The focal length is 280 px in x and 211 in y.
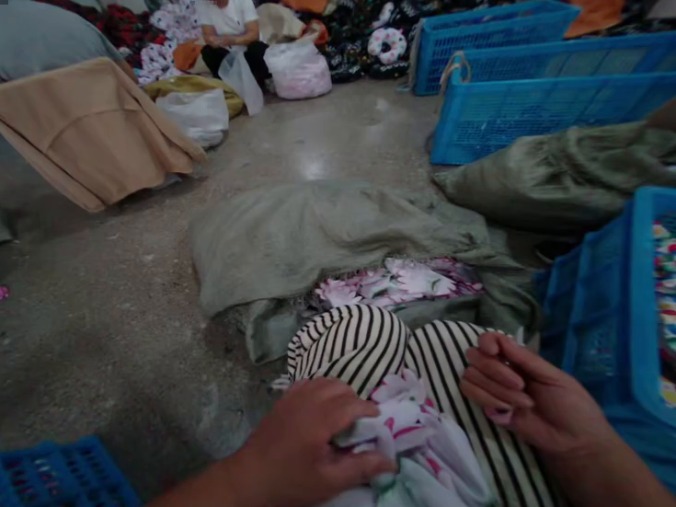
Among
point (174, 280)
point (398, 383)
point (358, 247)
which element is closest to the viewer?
point (398, 383)

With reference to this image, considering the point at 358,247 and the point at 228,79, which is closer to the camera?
the point at 358,247

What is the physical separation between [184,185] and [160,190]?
145 millimetres

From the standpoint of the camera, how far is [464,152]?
1240mm

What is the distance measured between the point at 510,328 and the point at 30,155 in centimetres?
150.5

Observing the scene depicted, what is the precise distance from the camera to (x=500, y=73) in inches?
48.89

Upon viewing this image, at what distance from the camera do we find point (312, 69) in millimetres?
1741

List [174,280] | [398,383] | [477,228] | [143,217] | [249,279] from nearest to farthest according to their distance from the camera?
[398,383] < [249,279] < [477,228] < [174,280] < [143,217]

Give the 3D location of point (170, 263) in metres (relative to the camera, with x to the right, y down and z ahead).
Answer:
(-0.618, 0.051, 0.952)

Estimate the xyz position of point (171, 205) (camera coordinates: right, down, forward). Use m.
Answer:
(-0.760, -0.288, 1.160)

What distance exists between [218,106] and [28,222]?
1230 millimetres

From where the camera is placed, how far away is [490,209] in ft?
3.088

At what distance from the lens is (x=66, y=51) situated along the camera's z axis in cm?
66.9

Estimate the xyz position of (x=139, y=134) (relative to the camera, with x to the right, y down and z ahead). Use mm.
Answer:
(-747, -595, 907)

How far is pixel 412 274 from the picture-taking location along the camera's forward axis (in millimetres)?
717

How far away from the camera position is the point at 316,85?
179.4 centimetres

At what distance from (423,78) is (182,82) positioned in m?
1.451

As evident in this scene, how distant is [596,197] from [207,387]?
3.595 feet

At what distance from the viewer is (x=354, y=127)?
1.579 metres

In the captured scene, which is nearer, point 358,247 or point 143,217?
point 358,247

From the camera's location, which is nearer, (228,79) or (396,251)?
(396,251)

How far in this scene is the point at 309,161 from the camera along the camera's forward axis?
134.0cm

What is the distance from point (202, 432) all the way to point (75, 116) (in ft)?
4.138
